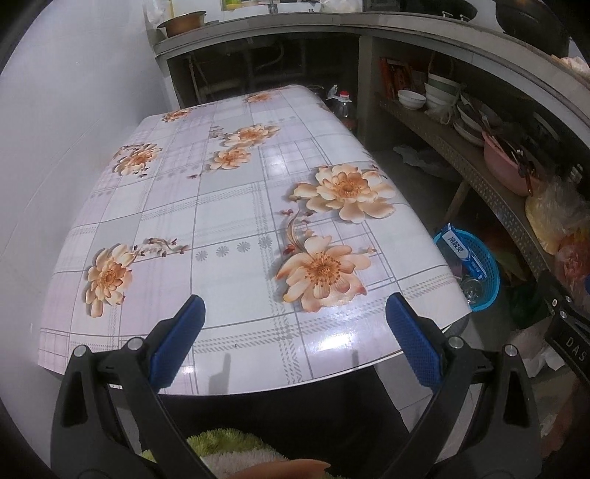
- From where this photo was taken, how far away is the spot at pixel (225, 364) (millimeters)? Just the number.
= 161
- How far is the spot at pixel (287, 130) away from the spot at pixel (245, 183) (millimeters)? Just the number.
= 168
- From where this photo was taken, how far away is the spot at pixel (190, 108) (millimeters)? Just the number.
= 605
